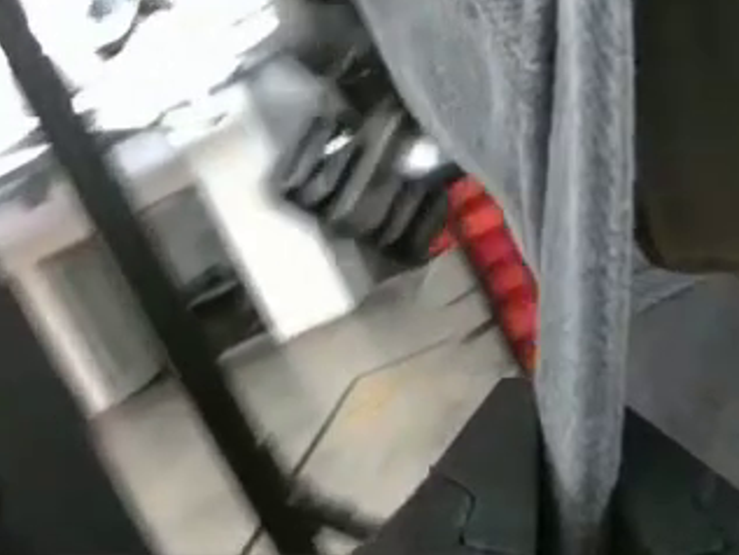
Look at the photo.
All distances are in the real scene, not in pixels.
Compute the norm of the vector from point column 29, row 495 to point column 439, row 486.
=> Around 301.0 centimetres
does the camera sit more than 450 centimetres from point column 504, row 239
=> Nope
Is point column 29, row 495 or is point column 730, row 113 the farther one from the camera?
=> Point column 29, row 495
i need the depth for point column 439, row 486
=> Around 7.1 centimetres
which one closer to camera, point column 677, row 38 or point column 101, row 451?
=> Point column 677, row 38
